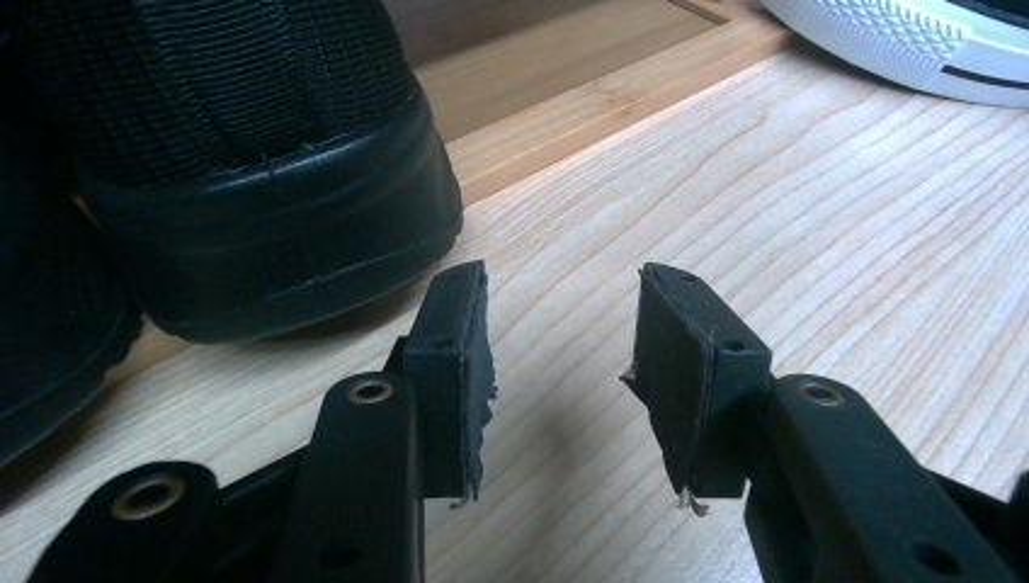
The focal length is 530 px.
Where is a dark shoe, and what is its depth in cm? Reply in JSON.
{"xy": [241, 108], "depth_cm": 8.9}
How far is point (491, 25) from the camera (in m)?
0.242
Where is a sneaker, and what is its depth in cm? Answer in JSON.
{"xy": [945, 44], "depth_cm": 20.0}
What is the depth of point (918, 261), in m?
0.160
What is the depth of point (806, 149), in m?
0.194
